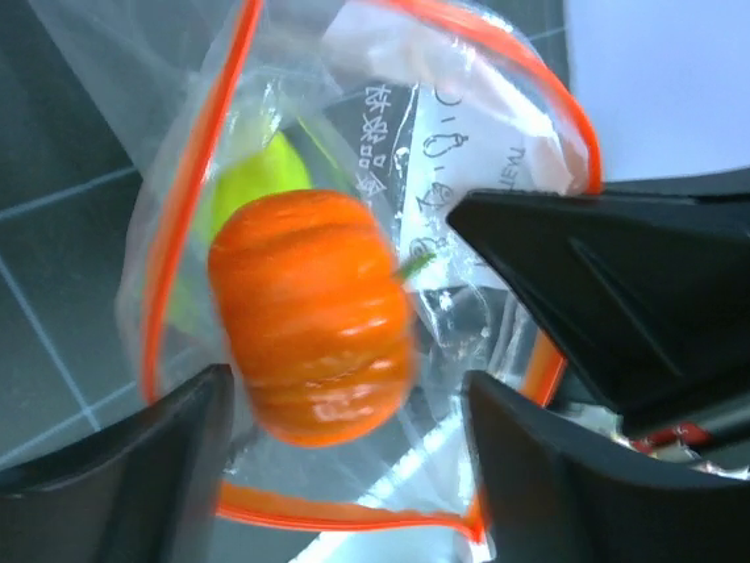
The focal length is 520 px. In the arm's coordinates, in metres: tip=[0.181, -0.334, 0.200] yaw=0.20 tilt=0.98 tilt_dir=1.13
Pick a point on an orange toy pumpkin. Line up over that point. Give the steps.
Orange toy pumpkin: at (312, 316)
Spot straight below the gripper: (129, 314)
Offset right in the image ~ -0.006 m (measured parallel to the ground, though from here the point appears right of the landing spot)
Offset up in the image ~ 0.019 m
Image right, in the arm's axes = (cos(yaw), sin(yaw)) = (cos(0.20), sin(0.20)) = (0.980, 0.199)
Image up, in the arm's axes = (-sin(yaw), cos(yaw)) = (-0.199, 0.980)
Move = offset right * image right + offset up * image up = -0.006 * (0.980, 0.199) + 0.019 * (-0.199, 0.980) = (-0.010, 0.017) m
Target = tip + move = (0.181, -0.334) + (-0.010, 0.017) = (0.171, -0.317) m
Distance to move = sqrt((-0.010)**2 + 0.017**2) = 0.01972 m
Lined up before moving (within 0.02 m)? 0.01972 < 0.02, so yes
